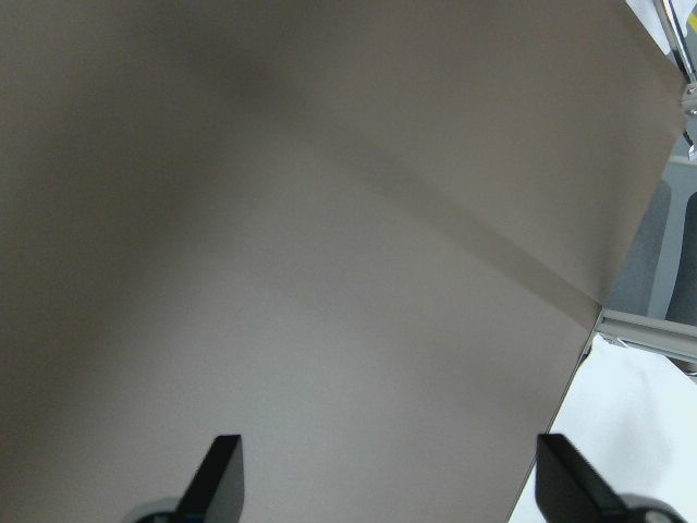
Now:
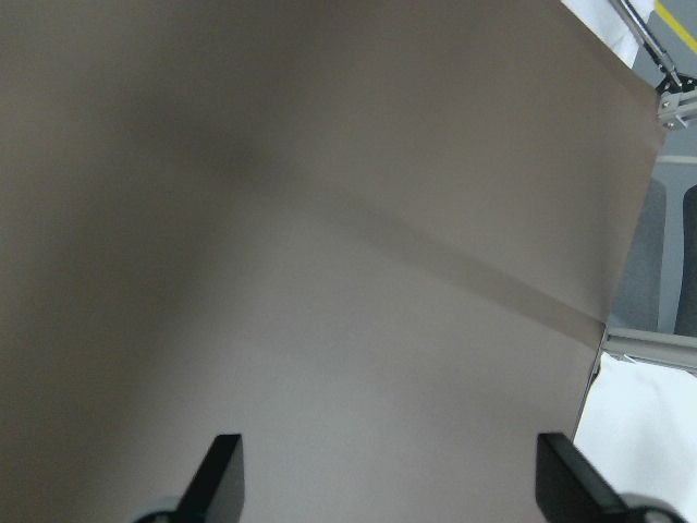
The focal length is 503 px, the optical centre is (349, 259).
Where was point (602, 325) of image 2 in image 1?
[599, 306]
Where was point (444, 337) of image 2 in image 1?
[441, 297]
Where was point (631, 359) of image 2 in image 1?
[623, 342]
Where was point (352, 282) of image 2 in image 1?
[354, 229]
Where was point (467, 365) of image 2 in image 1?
[461, 328]
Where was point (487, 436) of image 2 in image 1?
[472, 401]
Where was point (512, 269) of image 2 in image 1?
[517, 238]
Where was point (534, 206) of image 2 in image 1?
[546, 176]
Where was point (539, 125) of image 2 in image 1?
[561, 94]
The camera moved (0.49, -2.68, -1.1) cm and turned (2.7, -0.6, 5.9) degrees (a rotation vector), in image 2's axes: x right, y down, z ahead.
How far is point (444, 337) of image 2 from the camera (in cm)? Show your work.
Same point in image 1: (441, 297)
Lens distortion: small
With the camera's turn undone = (441, 297) rotated by (-2.7, 0.6, -5.9) degrees = (452, 311)
Disparity in y = 311 - 337 = -26 px
Pixels from centre = 311 - 259 = 52 px
Depth = (focal length * move down - pixels from centre * move ahead) / disparity = (503 * (-2.68) - 52 * (-1.1)) / (-26) = (-1348.04 - (-57.2)) / (-26) = -1290.84 / (-26) = 49.6 cm
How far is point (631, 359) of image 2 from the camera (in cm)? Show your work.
Same point in image 1: (623, 342)
Lens distortion: small
With the camera's turn undone = (623, 342) rotated by (-2.7, 0.6, -5.9) degrees = (640, 338)
Disparity in y = 338 - 359 = -21 px
Pixels from centre = 338 - 259 = 79 px
Depth = (focal length * move down - pixels from centre * move ahead) / disparity = (503 * (-2.68) - 79 * (-1.1)) / (-21) = (-1348.04 - (-86.9)) / (-21) = -1261.14 / (-21) = 60.1 cm
